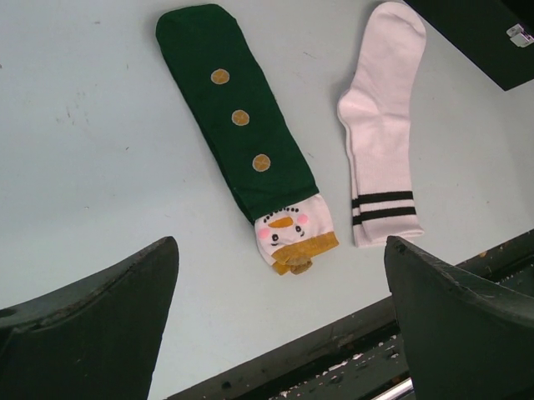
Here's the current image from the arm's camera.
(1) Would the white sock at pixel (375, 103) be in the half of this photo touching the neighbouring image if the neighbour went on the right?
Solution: Yes.
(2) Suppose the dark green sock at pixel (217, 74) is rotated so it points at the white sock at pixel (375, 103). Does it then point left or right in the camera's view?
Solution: Right.
